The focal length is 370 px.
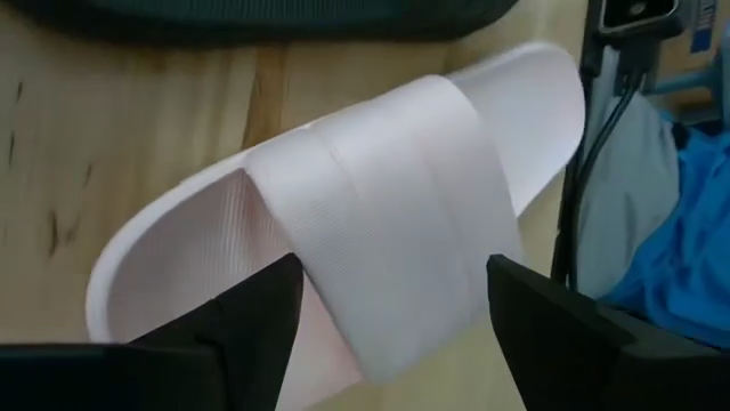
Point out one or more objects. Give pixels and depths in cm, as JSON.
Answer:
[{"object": "strap", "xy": [388, 228], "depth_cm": 11.3}]

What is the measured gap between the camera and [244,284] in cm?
8.2

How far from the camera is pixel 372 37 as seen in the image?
0.537 feet

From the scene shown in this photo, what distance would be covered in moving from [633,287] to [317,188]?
0.72m

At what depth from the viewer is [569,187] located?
0.855 feet

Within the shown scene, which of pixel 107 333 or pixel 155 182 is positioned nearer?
pixel 107 333

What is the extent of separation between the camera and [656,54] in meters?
0.24

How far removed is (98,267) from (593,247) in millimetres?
600

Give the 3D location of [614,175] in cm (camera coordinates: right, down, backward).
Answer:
(35.1, -4.8, -52.1)

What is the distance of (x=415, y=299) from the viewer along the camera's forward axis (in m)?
0.12

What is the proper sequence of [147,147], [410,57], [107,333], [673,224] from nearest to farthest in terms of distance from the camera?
1. [107,333]
2. [147,147]
3. [410,57]
4. [673,224]

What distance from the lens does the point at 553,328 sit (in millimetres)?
73

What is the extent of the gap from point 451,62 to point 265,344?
0.18 meters

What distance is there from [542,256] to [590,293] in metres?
0.43

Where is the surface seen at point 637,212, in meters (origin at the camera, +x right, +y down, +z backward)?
(0.418, 0.006, -0.568)

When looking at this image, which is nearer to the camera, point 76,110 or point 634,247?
point 76,110

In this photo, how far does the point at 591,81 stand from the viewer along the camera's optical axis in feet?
0.89

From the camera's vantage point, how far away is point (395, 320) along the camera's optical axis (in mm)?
120
